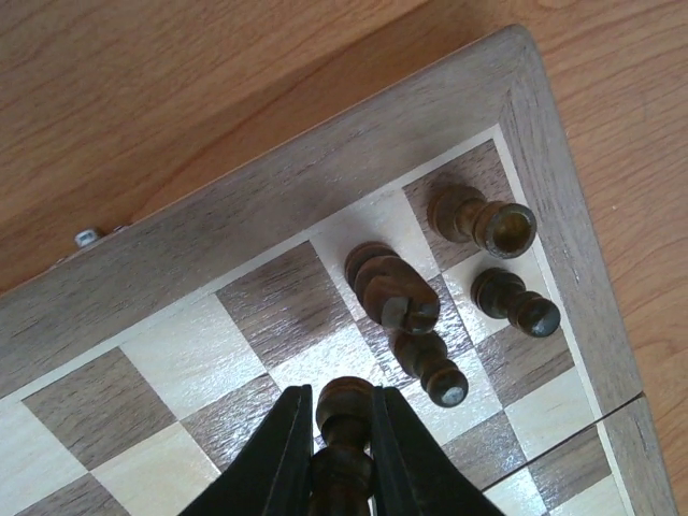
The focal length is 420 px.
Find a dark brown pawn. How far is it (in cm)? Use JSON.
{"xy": [500, 295], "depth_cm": 12.3}
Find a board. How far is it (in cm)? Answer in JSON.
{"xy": [152, 349], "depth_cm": 11.9}
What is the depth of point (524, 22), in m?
0.139
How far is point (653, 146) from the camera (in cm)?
16.2
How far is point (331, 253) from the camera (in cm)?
12.1
